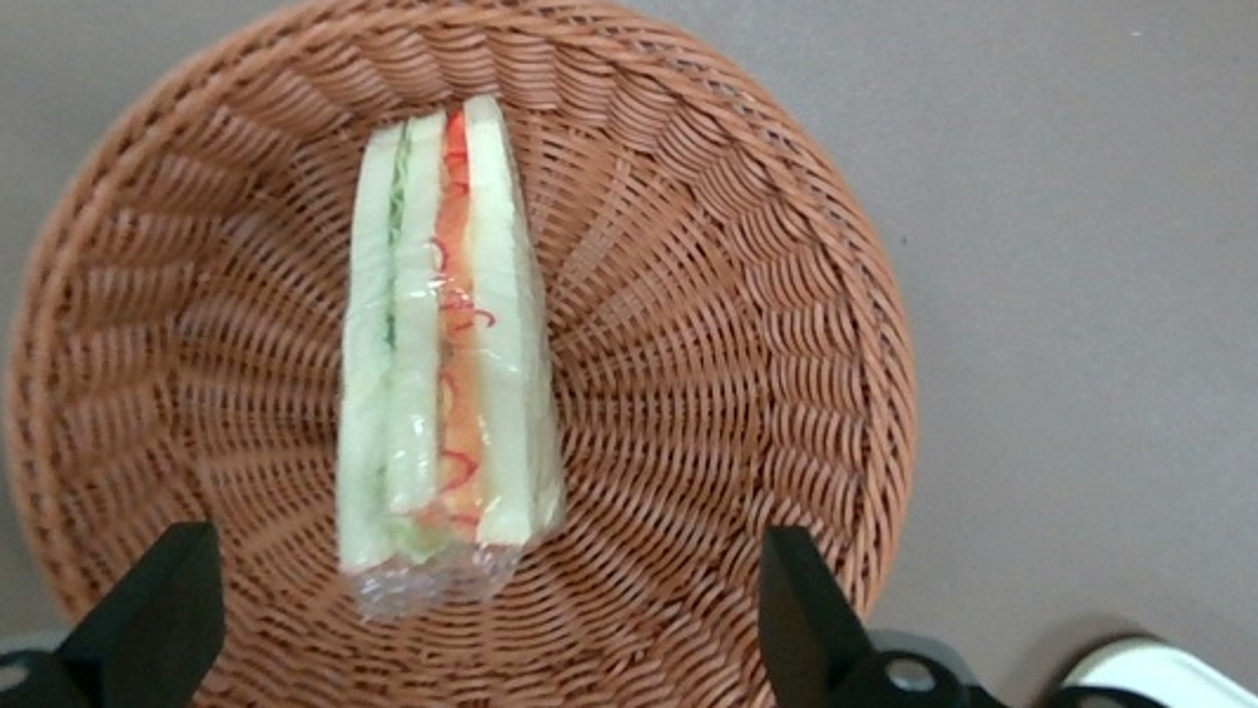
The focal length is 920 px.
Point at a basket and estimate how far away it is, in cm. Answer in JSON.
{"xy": [735, 397], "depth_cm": 33.7}
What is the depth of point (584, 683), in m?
0.343
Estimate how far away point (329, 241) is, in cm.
32.8
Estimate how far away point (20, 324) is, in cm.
28.7
